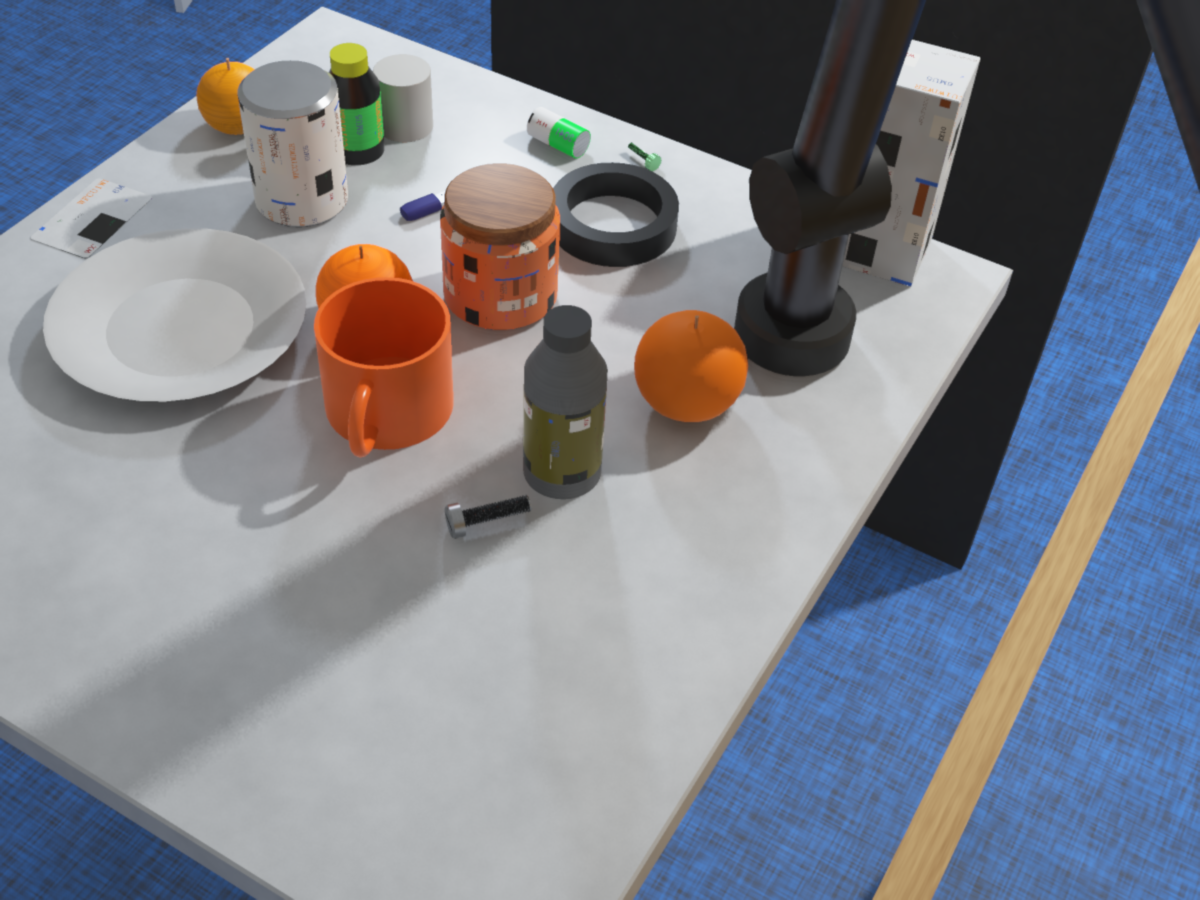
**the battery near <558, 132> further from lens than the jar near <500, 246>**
Yes

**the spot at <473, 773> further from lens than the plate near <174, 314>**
No

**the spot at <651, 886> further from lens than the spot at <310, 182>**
Yes

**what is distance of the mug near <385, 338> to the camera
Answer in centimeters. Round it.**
Its depth is about 105 centimetres.

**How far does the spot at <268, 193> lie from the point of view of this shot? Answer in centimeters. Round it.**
I'd say 114 centimetres.

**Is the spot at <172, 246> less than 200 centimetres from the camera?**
Yes

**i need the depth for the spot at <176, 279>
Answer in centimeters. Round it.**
Close to 111 centimetres.

